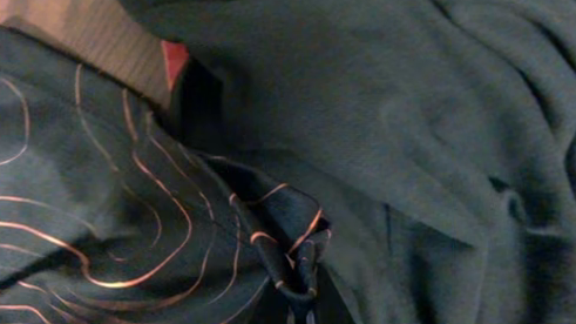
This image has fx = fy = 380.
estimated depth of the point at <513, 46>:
151 millimetres
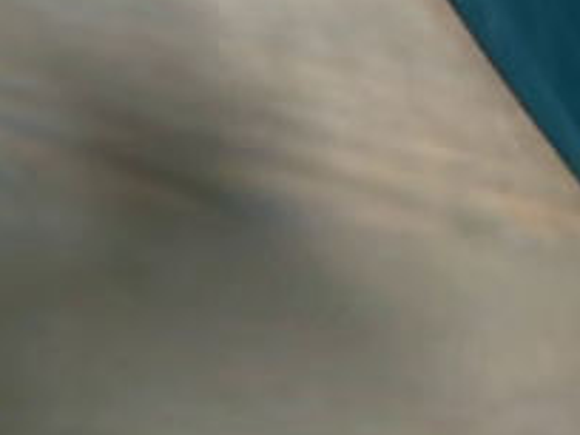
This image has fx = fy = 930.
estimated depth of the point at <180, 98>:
327 millimetres
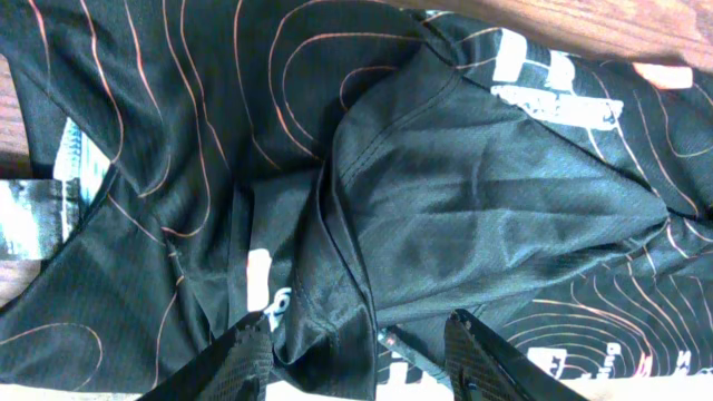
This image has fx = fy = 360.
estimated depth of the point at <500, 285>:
162 millimetres
